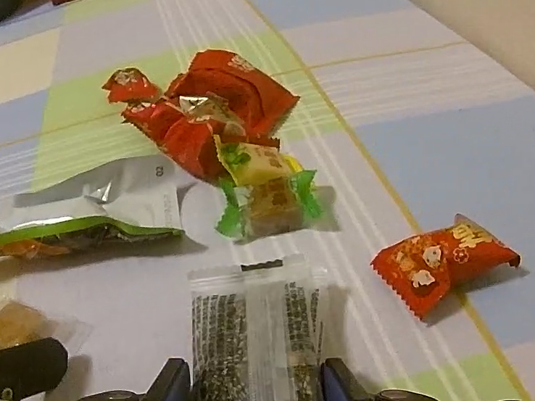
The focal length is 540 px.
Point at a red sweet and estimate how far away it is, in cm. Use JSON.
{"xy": [221, 75], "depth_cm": 28.2}
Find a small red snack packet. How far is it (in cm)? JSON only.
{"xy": [422, 267], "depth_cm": 18.7}
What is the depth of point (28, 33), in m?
0.490
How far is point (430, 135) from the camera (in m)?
0.265
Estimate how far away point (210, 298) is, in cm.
16.0
